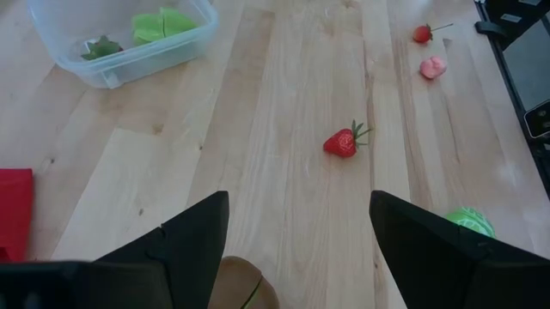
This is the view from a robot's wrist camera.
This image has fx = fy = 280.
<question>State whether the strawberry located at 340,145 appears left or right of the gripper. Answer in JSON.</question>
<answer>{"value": "right"}</answer>
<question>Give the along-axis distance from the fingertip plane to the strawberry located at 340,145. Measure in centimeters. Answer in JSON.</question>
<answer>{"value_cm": 18.9}</answer>
